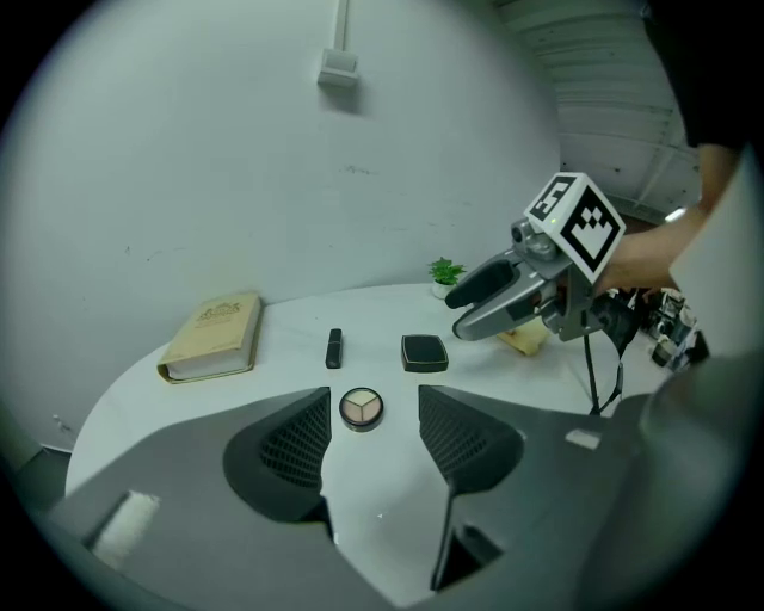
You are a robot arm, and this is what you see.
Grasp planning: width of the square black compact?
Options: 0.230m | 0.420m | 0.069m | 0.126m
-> 0.069m
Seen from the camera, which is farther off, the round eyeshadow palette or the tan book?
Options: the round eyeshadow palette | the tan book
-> the tan book
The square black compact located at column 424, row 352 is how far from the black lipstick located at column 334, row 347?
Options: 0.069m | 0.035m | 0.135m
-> 0.135m
